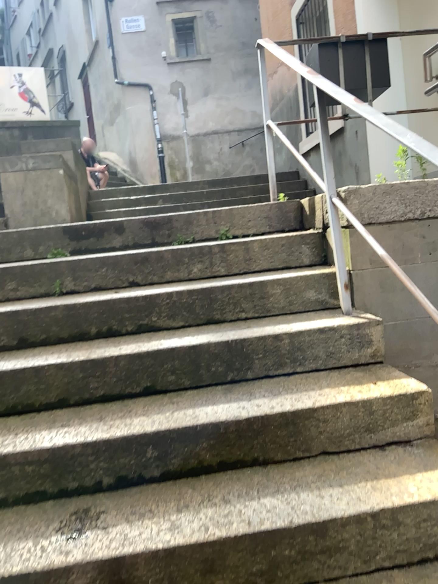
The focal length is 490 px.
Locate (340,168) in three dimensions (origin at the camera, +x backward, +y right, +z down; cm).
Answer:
(-457, 114, -109)

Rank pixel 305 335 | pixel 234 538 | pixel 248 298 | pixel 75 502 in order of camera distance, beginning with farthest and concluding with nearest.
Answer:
pixel 248 298, pixel 305 335, pixel 75 502, pixel 234 538

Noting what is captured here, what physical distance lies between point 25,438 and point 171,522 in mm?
541

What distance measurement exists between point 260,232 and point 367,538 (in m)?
1.66

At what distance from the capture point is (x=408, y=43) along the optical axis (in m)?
3.94

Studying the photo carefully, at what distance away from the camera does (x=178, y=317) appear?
2.05 m

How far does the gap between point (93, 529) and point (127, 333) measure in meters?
0.90

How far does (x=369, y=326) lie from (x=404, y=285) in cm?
32

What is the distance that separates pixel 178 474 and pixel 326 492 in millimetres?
438

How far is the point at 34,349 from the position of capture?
6.28 feet

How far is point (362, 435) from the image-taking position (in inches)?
60.3

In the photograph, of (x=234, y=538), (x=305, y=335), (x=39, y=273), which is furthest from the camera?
(x=39, y=273)

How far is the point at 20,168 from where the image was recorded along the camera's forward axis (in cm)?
396

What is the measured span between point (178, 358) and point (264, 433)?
432mm

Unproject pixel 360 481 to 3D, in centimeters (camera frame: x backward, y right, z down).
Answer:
(-135, 39, 54)

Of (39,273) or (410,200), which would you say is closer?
(410,200)

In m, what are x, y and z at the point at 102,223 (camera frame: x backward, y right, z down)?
(-2.63, -0.62, -0.33)

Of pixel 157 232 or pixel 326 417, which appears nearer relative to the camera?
pixel 326 417

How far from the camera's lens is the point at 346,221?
6.31 feet

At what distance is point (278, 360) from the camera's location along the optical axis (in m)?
1.80

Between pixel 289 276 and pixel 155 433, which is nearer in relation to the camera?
pixel 155 433

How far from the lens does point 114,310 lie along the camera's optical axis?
2.04 metres

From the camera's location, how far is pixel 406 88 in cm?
402
